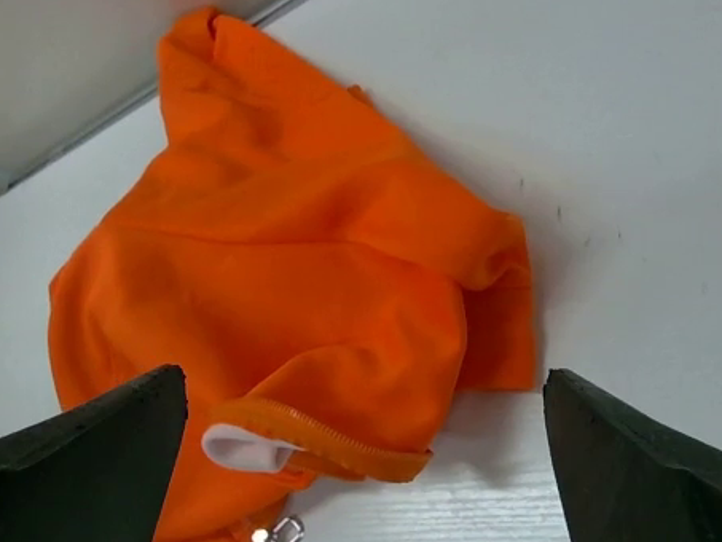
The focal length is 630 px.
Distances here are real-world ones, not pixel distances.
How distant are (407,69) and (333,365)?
26.9 centimetres

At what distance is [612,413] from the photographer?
0.107 m

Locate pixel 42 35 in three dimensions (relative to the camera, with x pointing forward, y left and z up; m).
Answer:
(0.744, 0.367, 0.271)

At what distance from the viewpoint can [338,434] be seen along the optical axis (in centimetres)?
33.5

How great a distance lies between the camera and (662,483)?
8.2cm

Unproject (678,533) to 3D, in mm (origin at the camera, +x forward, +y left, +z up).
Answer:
(77, -41, -34)

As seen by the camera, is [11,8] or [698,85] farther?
[11,8]

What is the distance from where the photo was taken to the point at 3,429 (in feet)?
2.377

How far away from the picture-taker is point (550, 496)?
0.338 meters

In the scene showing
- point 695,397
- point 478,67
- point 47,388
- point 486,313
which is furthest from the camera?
point 47,388

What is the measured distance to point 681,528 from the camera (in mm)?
77

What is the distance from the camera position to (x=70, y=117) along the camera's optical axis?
0.879m

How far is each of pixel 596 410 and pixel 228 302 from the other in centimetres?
32.4

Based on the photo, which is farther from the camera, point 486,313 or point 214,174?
point 214,174

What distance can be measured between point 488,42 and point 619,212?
181 mm

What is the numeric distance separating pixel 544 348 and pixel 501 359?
0.087 ft

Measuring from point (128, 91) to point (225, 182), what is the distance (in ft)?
1.276

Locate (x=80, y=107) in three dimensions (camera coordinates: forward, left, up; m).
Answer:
(0.862, 0.376, 0.219)

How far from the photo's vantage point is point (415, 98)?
499mm

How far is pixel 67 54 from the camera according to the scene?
2.541 ft

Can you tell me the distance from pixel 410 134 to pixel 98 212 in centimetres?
43.3

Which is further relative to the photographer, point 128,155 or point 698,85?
point 128,155

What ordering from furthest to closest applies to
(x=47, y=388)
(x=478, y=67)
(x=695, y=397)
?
(x=47, y=388), (x=478, y=67), (x=695, y=397)
